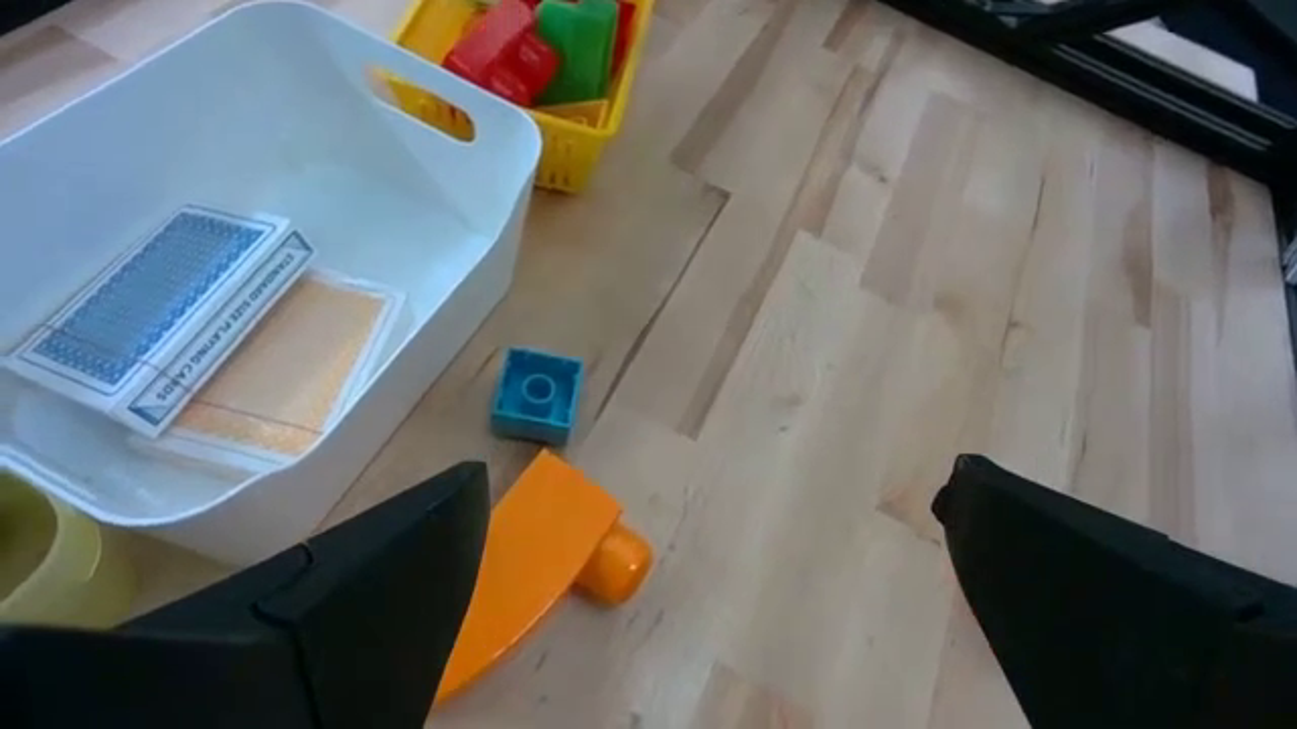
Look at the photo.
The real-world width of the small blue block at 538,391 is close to 3.2 centimetres.
